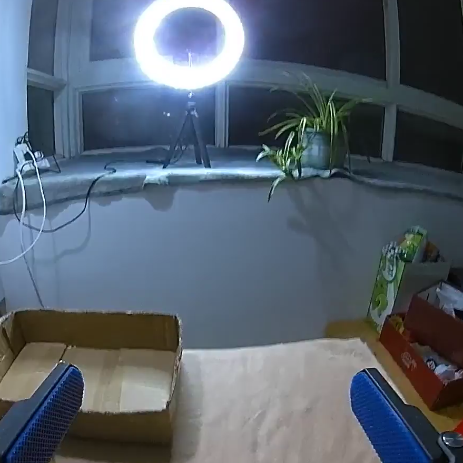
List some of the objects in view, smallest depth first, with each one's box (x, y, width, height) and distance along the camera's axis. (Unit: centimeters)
green potted plant: [257, 131, 46, 71]; 65.5 cm
green potted plant: [260, 76, 99, 94]; 67.7 cm
white power strip: [14, 143, 37, 31]; 82.3 cm

